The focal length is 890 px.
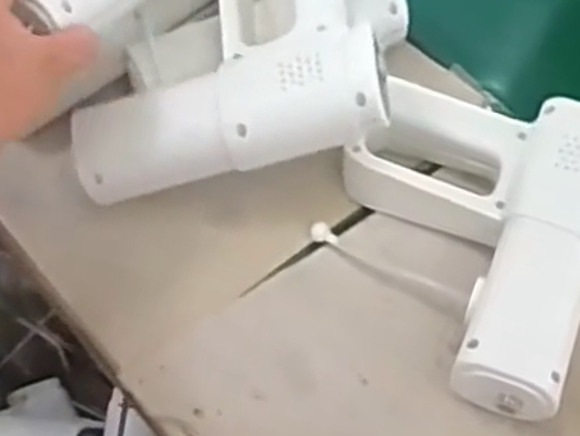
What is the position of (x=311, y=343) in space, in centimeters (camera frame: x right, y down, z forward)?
(1.4, 8.1, 57.2)

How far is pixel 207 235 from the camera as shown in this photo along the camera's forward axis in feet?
2.057

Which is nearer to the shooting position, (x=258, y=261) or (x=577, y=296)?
(x=577, y=296)

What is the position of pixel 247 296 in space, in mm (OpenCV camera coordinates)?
(-29, 53, 596)

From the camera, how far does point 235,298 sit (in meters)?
0.597

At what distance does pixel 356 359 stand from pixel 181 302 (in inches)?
4.83

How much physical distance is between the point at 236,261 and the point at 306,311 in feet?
0.206

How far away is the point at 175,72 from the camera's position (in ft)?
2.150

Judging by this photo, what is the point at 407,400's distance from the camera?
54.0 cm

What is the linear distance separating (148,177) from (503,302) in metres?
0.239

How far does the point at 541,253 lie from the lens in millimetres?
547

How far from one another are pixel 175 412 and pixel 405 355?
14.9 cm

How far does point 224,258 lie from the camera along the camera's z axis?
61.4 centimetres

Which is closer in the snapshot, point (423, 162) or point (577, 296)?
point (577, 296)

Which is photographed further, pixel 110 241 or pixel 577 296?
pixel 110 241

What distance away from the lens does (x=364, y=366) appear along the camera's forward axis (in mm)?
562

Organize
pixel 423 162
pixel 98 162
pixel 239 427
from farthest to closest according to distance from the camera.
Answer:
pixel 423 162, pixel 98 162, pixel 239 427

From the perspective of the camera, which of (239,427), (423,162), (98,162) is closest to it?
(239,427)

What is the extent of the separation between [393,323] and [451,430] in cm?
8.1

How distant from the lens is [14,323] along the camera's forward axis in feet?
3.757

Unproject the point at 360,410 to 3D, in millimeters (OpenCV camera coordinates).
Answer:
(42, 117, 537)

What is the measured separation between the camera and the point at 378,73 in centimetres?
56.6

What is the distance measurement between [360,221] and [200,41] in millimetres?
182
